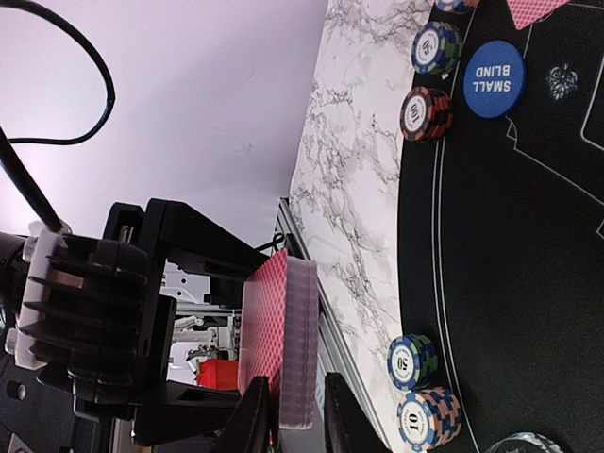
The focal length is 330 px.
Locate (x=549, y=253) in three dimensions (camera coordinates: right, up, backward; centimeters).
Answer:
(12.1, -1.4, -12.1)

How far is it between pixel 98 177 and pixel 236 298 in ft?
1.353

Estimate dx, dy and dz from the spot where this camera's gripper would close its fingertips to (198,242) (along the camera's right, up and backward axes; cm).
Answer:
(-4.3, 4.4, -4.3)

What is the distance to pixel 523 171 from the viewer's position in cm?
13.9

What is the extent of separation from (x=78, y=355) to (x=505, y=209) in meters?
0.191

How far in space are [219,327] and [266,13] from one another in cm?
122.5

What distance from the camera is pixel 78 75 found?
18.38 inches

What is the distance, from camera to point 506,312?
0.144 meters

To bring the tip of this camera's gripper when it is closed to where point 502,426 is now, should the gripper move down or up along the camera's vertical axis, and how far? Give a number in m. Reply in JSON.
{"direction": "down", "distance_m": 0.058}

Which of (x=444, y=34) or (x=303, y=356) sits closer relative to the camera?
(x=303, y=356)

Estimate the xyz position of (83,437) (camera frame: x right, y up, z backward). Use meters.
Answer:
(-2.833, -2.865, -3.073)

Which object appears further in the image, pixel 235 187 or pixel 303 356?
pixel 235 187

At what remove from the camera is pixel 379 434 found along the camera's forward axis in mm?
247

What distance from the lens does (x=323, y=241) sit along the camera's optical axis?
1.414ft

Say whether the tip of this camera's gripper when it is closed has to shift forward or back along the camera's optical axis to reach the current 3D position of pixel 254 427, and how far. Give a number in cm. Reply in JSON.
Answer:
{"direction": "back", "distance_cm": 2.8}

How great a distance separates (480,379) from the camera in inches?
5.99

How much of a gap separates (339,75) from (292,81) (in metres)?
0.183

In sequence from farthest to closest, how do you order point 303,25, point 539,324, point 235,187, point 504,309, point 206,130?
point 235,187 → point 206,130 → point 303,25 → point 504,309 → point 539,324

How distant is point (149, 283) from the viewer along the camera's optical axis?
0.412ft

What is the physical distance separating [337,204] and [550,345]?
0.971 feet

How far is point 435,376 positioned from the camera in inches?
7.48

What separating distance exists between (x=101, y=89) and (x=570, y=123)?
65.2 cm

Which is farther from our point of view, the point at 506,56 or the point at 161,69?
the point at 161,69

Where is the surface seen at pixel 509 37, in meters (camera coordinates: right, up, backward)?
(0.124, 0.108, -0.138)

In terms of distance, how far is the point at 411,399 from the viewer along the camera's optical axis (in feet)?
0.564

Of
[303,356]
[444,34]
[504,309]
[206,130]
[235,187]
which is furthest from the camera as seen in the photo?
[235,187]

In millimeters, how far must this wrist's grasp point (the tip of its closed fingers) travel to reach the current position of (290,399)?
14
